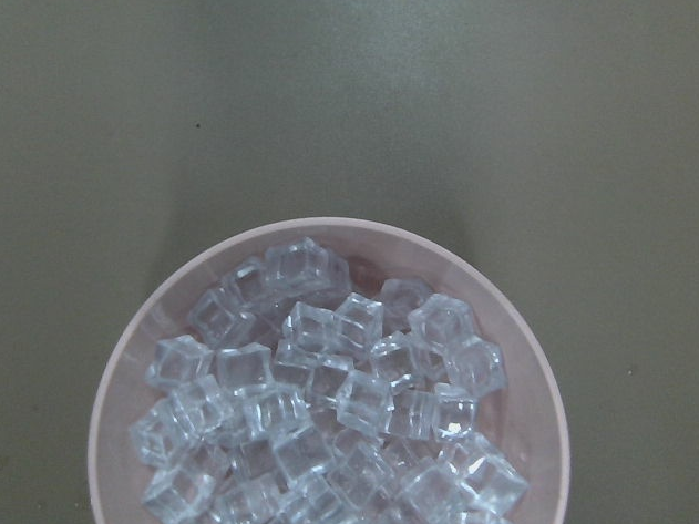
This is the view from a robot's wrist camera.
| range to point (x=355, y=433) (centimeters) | 25.5 |
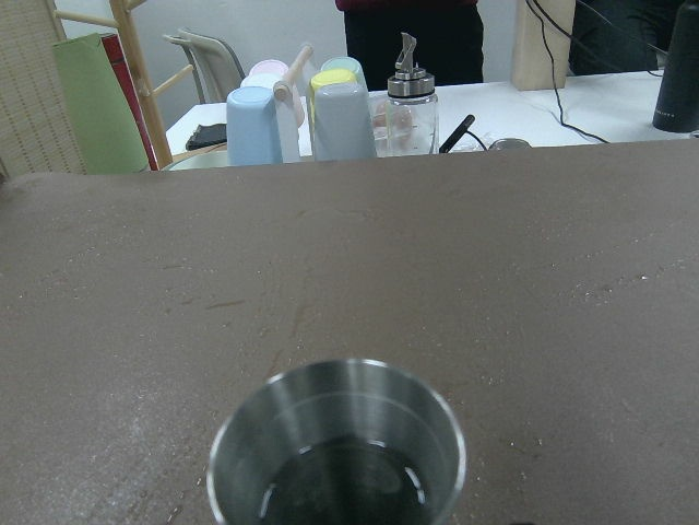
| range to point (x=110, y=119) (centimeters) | 57.2 |
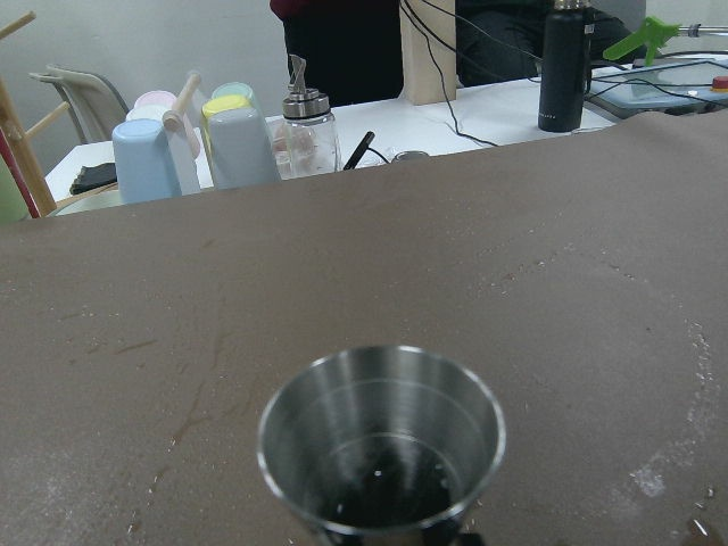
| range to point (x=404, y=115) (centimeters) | 108.2 |
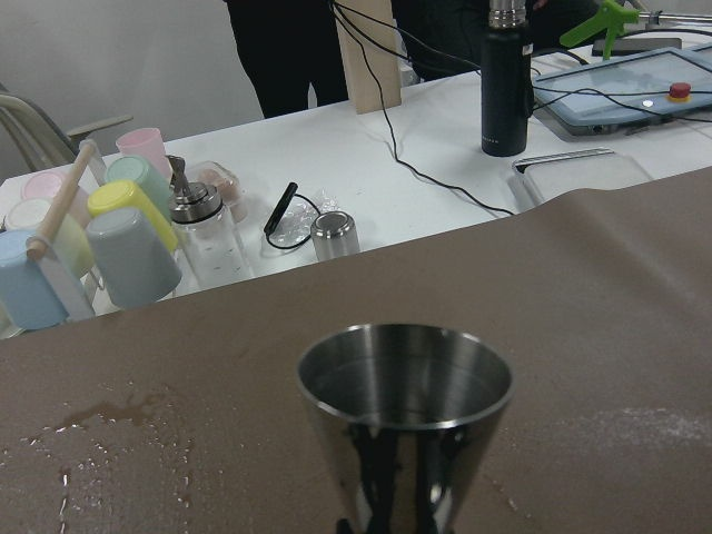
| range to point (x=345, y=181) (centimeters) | 83.2 |
